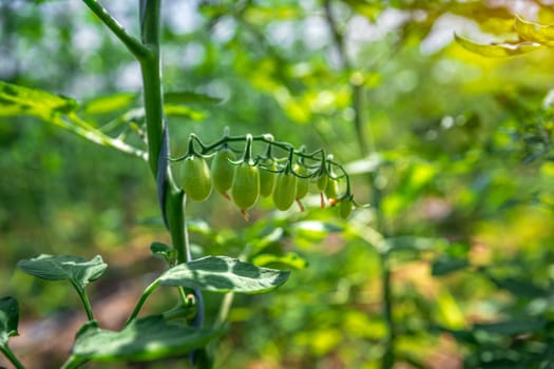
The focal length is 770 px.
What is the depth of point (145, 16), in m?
0.54
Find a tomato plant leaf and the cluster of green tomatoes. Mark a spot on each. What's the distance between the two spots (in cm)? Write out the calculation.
Tomato plant leaf: at (140, 341), depth ≈ 40.5 cm
Cluster of green tomatoes: at (263, 174), depth ≈ 53.6 cm
Difference in the image plane ≈ 10.9 cm
Depth difference = 53.6 - 40.5 = 13.1 cm
Total distance = √(difference in the image plane² + depth difference²) = √(10.9² + 13.1²) = 17.0 cm
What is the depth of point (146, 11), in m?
0.54
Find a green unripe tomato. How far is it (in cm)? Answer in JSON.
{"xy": [245, 186], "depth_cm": 51.5}
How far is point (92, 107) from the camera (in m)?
0.69
